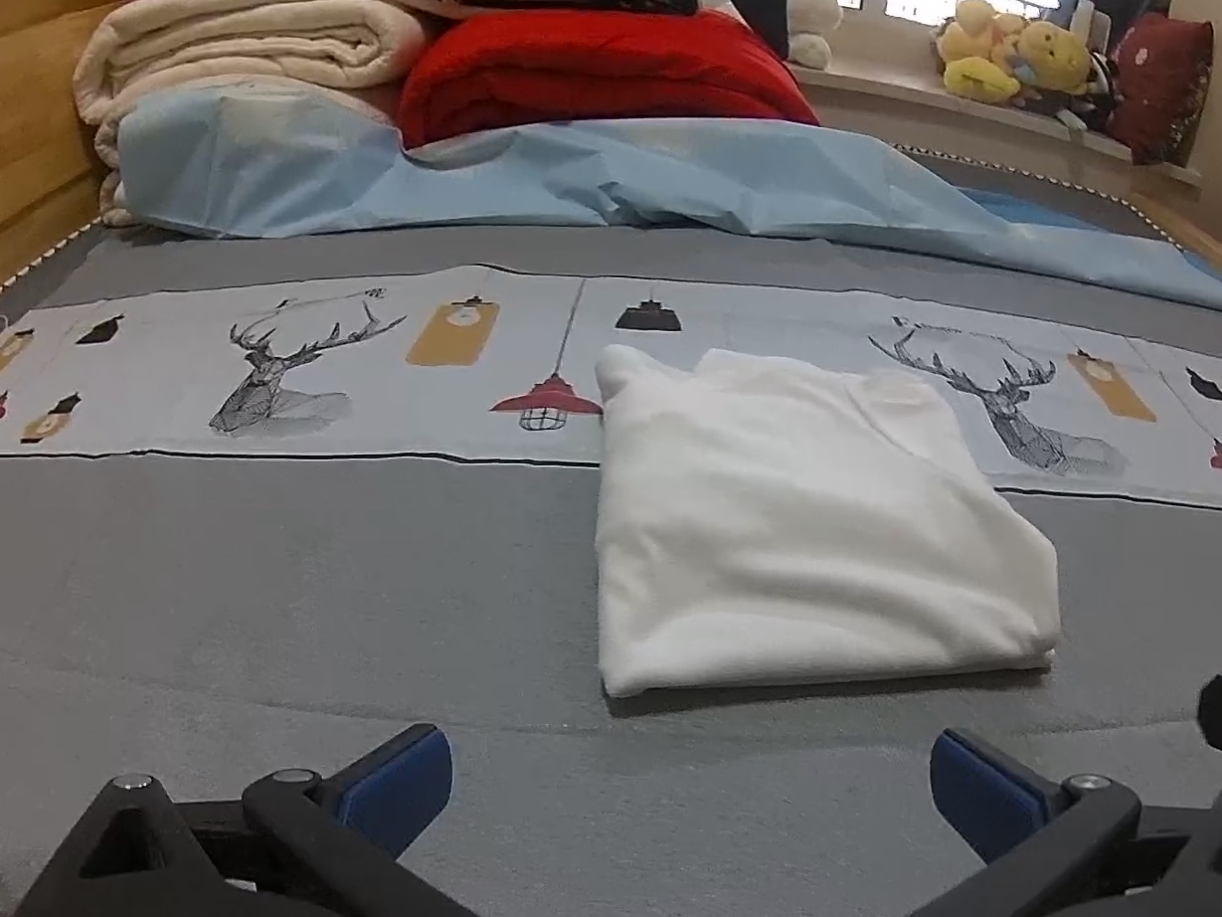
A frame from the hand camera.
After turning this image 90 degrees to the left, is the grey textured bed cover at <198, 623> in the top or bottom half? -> Bottom.
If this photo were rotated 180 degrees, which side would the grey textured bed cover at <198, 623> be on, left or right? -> Right.
